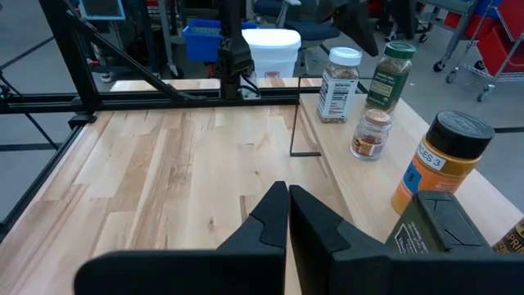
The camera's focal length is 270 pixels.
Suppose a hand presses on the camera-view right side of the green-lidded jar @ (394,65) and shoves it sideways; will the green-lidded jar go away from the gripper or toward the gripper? toward the gripper
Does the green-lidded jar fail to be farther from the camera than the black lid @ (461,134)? no
